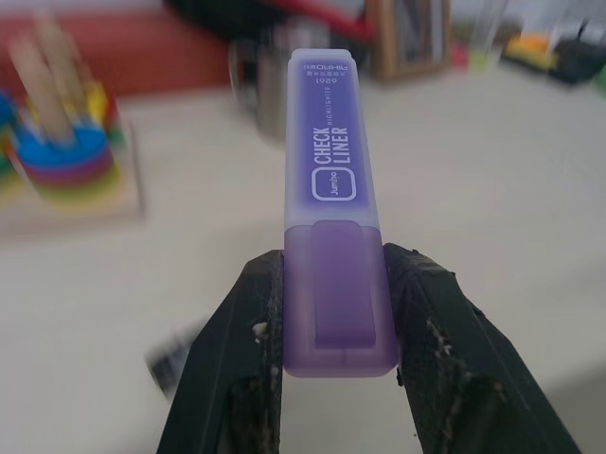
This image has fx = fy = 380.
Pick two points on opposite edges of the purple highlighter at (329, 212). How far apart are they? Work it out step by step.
Real size ≈ 2.7 cm
Edge pixels: (285, 212), (376, 212)
Apparent size = 376 - 285 = 91 px
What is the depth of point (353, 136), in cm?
12.8
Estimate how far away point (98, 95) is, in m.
0.292
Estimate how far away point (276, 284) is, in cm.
8.4
